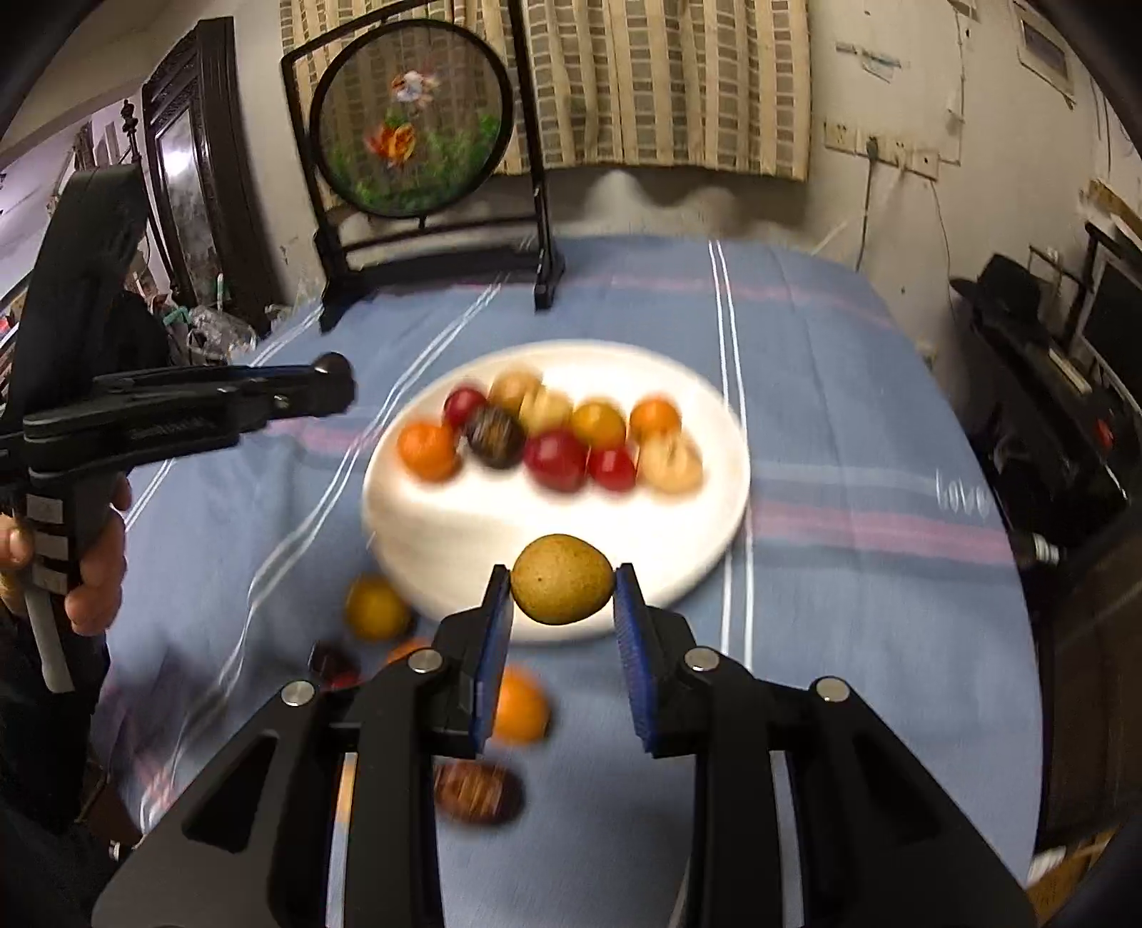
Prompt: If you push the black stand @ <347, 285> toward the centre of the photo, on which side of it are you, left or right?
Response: left

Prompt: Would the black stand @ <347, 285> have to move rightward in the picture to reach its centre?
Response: yes

